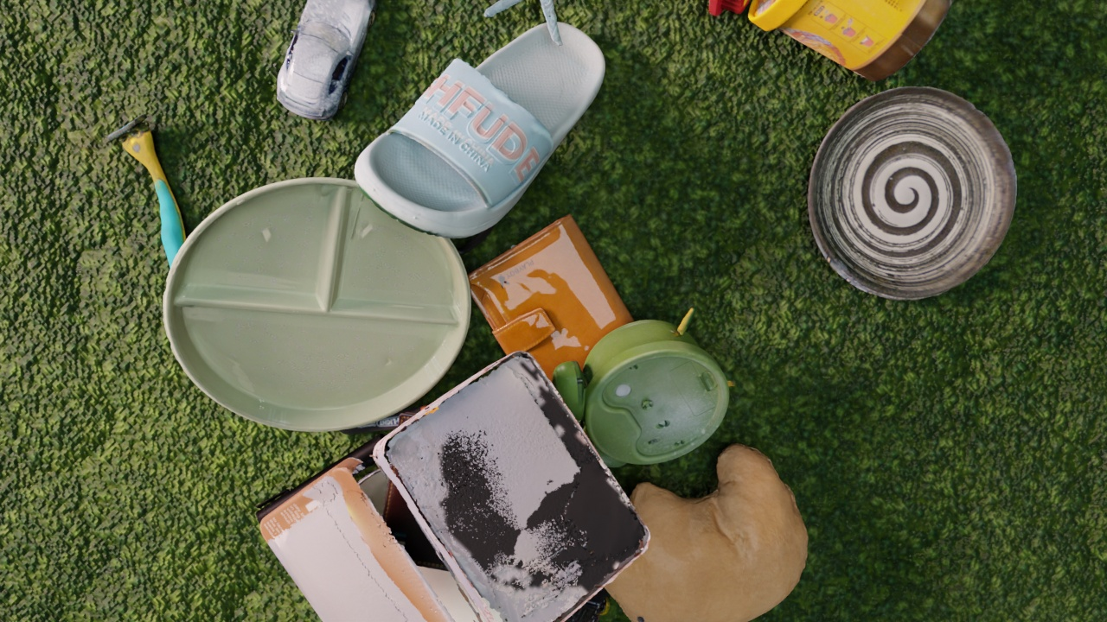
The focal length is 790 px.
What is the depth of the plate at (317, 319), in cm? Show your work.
Edge pixels: (164, 304), (470, 304)
Actual size parallel to the image plane ≈ 24.2 cm
Size in pixels = 470 - 164 = 306 px
Distance = focal length × actual size / size in pixels = 790 × 24.2 / 306 = 62.5 cm
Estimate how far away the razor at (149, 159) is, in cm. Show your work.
Edge pixels: (124, 125), (183, 241)
Actual size parallel to the image plane ≈ 10.9 cm
Size in pixels = √((183 - 124)² + (241 - 125)²) = 130 px
Distance = focal length × actual size / size in pixels = 790 × 10.9 / 130 = 66.2 cm
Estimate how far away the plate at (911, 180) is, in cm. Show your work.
Edge pixels: (911, 87), (911, 299)
Actual size parallel to the image plane ≈ 18.1 cm
Size in pixels = 299 - 87 = 212 px
Distance = focal length × actual size / size in pixels = 790 × 18.1 / 212 = 67.4 cm
